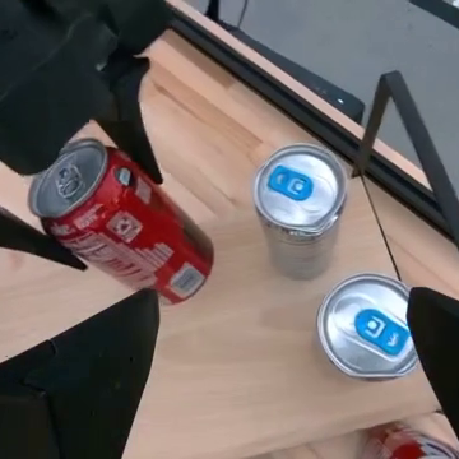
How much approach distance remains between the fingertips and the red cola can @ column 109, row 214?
0.121 meters.
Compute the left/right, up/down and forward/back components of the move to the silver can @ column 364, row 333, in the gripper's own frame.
Right: 0.045 meters; down: 0.061 meters; forward: 0.075 meters.
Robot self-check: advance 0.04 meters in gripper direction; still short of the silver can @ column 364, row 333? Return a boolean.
True
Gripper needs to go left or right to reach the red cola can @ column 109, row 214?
Left.
